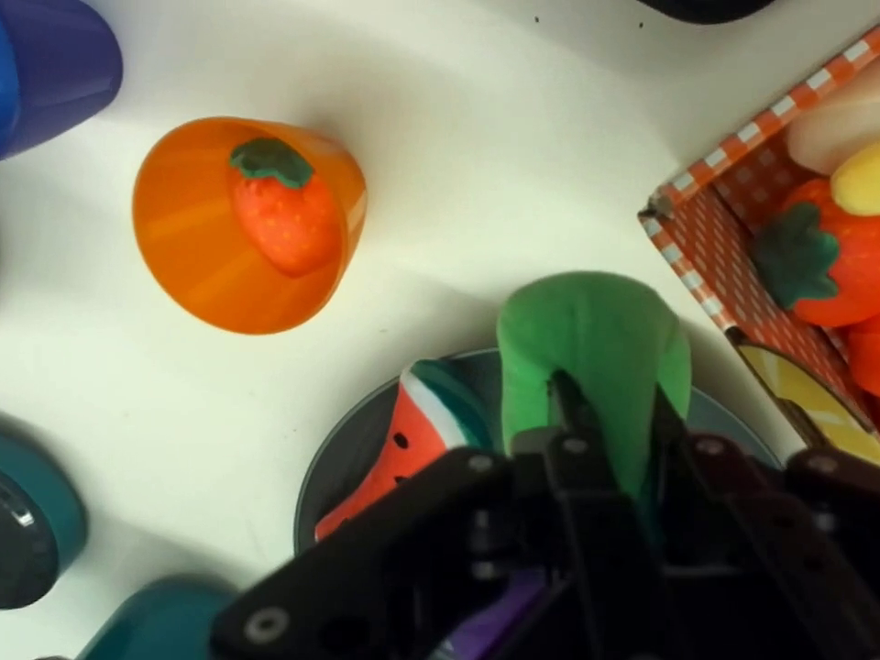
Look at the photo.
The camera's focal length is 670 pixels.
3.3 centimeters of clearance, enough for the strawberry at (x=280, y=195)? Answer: nope
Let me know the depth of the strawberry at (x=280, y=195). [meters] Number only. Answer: 0.251
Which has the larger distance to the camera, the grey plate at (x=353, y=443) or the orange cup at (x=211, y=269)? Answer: grey plate
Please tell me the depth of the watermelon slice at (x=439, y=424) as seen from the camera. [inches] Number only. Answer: 10.7
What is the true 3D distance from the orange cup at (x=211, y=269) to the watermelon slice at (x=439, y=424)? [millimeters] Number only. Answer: 108
